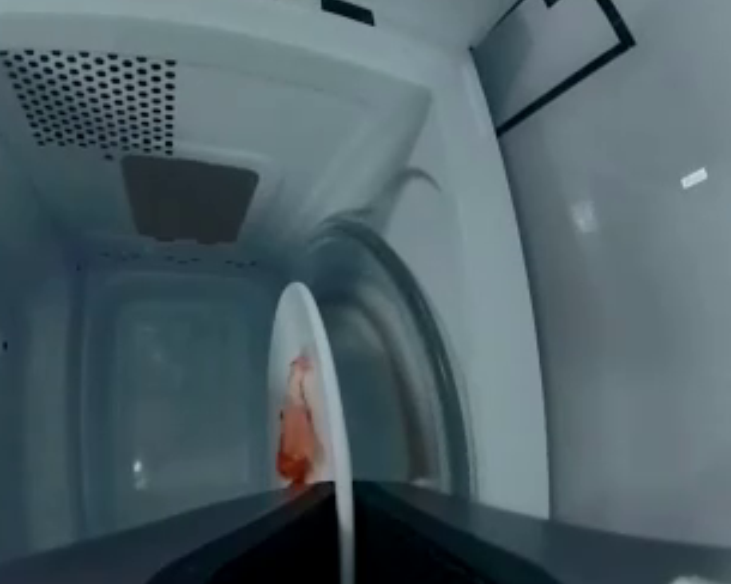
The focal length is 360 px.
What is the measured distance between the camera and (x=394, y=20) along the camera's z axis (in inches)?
5.32

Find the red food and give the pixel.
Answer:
(298, 436)

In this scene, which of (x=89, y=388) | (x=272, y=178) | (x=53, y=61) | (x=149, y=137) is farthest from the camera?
(x=89, y=388)

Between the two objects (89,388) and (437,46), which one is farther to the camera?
(89,388)

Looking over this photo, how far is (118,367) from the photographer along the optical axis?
0.255 metres

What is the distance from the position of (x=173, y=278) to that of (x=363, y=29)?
0.245 metres

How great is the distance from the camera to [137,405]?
10.06 inches

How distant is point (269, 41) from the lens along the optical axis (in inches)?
4.24

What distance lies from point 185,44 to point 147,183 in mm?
94

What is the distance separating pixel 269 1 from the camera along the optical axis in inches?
4.30

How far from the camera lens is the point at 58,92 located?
10.3 centimetres

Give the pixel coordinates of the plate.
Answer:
(307,388)

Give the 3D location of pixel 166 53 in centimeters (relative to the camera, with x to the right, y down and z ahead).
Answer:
(-6.7, -8.3, 10.3)

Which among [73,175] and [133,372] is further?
[133,372]

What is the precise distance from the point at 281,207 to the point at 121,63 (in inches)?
4.87

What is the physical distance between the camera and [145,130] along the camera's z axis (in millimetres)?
137

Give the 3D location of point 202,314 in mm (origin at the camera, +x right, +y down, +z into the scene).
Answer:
(-141, 19, 295)

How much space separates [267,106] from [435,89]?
68mm

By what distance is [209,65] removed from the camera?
0.368ft
